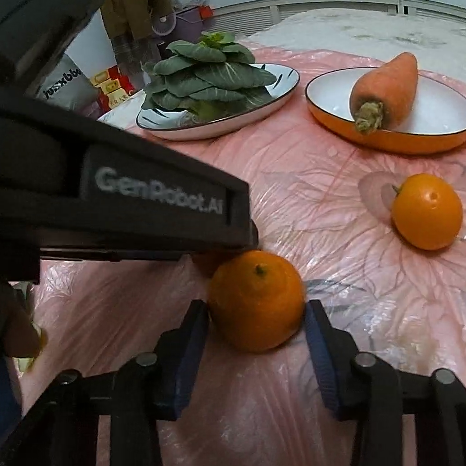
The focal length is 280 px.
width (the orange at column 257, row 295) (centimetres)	4.1
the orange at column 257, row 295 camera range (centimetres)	10.3
